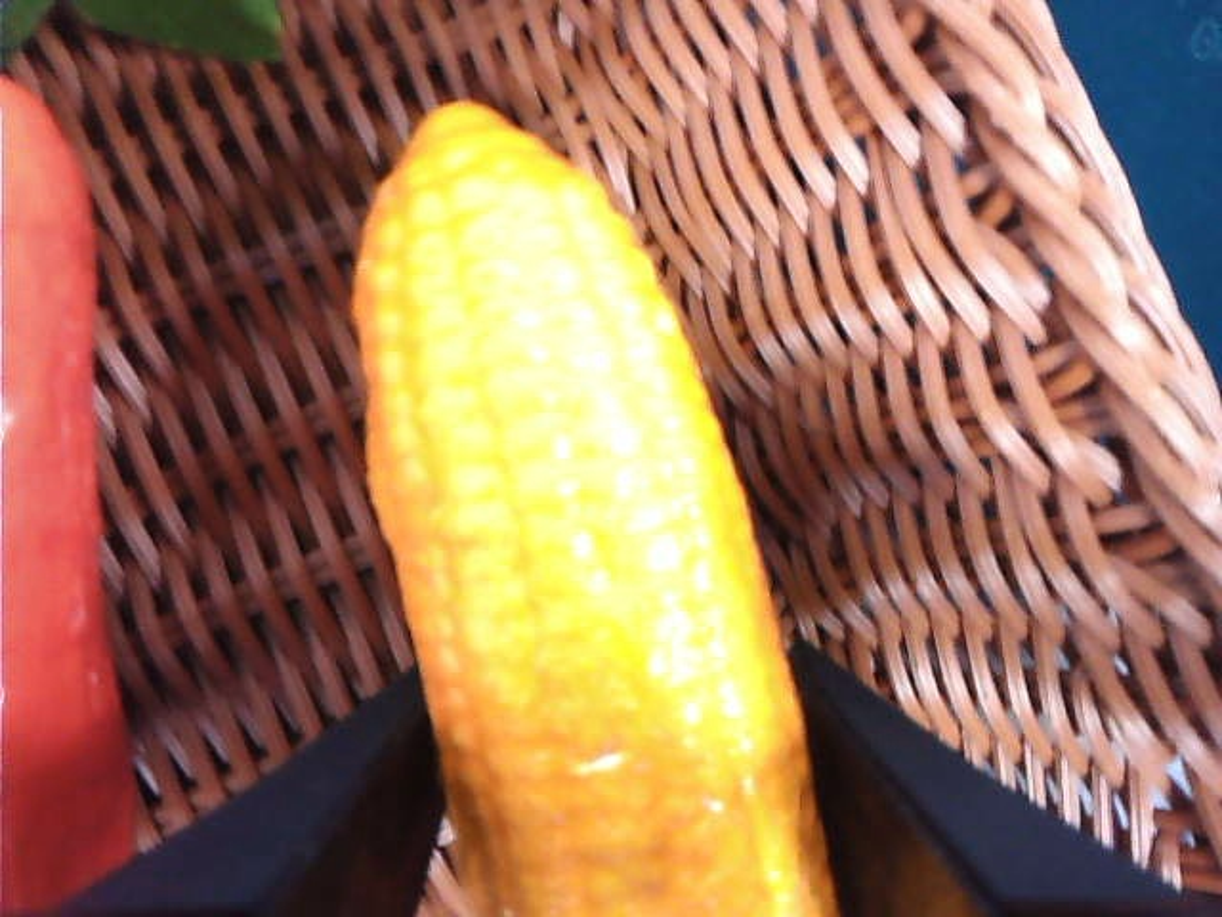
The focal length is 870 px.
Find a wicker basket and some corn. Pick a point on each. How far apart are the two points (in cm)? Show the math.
Wicker basket: pixel (875, 195), depth: about 11.0 cm
Corn: pixel (562, 505), depth: about 8.9 cm
Offset across the image: about 5.4 cm
Depth offset = 11.0 - 8.9 = 2.1 cm
Distance = sqrt(offset across the image^2 + depth offset^2) = sqrt(5.4^2 + 2.1^2) = 5.8 cm
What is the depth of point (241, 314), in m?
0.131
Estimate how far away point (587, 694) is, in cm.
8.6
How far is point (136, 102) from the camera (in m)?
0.130
